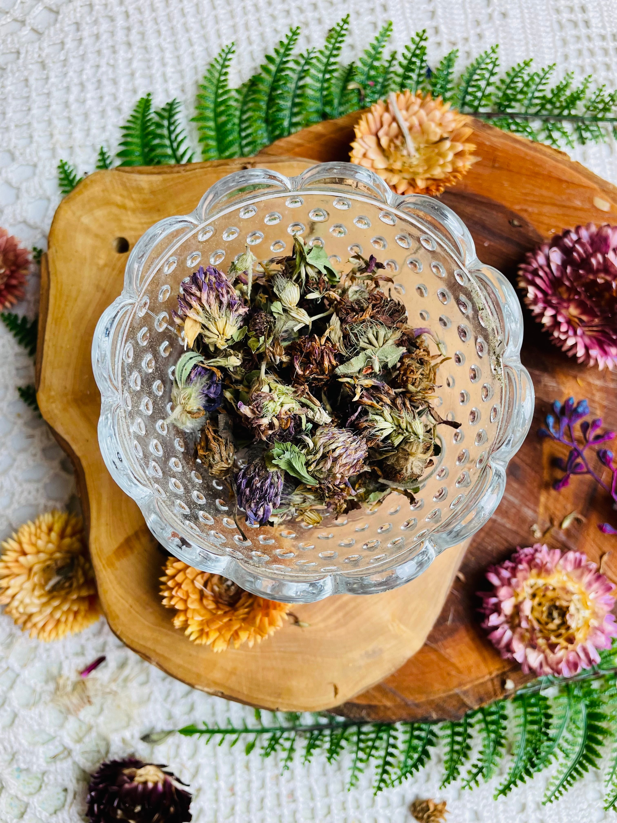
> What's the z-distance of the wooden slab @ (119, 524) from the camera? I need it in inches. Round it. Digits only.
12
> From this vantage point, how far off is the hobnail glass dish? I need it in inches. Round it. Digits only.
12
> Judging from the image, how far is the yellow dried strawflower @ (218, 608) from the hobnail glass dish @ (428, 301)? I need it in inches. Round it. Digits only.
5
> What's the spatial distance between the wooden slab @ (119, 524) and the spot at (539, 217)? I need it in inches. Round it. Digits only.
7
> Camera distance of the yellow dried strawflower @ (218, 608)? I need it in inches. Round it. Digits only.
12
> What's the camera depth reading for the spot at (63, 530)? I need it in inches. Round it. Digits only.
13
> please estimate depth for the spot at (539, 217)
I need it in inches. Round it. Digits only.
13
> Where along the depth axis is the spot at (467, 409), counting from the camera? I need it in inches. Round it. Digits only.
12
